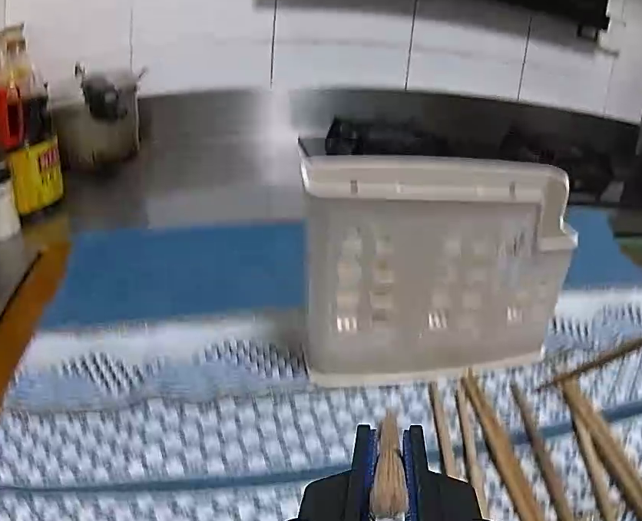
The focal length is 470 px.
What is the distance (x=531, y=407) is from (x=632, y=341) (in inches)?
5.46

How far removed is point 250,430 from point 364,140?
68.7 cm

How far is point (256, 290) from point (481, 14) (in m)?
1.005

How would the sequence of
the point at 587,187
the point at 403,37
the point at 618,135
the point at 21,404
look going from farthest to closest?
the point at 618,135 > the point at 403,37 > the point at 587,187 > the point at 21,404

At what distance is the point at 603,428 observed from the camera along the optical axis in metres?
0.271

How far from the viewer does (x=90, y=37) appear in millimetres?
911

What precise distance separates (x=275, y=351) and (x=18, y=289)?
0.350 meters

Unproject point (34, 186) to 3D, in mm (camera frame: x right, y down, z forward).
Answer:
(-457, -130, 647)

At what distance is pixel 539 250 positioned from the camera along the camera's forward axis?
0.971 ft

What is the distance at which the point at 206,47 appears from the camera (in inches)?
38.84

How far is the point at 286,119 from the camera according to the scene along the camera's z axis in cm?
107.9

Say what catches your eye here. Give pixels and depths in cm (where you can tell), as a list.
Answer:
- chopstick (388, 477)
- blue patterned mat (171, 446): 27.0 cm
- white slotted utensil holder (435, 270): 29.0 cm

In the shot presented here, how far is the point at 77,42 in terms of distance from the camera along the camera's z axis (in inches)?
35.73

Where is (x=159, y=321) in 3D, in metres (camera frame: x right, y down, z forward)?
(-0.141, 0.049, 0.392)

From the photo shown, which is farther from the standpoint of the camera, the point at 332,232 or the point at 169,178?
the point at 169,178

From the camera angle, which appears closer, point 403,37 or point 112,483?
point 112,483

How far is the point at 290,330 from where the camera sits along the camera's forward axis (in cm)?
38.4

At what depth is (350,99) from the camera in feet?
3.549
